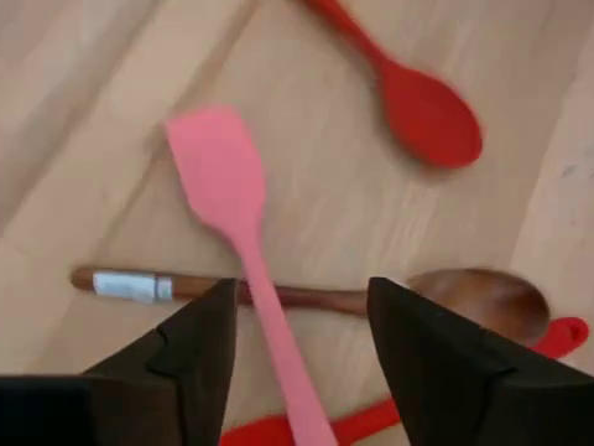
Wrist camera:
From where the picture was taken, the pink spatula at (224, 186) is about 19.3 cm away.
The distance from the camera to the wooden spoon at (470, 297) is 19.8 cm.
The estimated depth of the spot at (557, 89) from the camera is 25.7 cm.
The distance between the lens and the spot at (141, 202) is 19.6 cm.
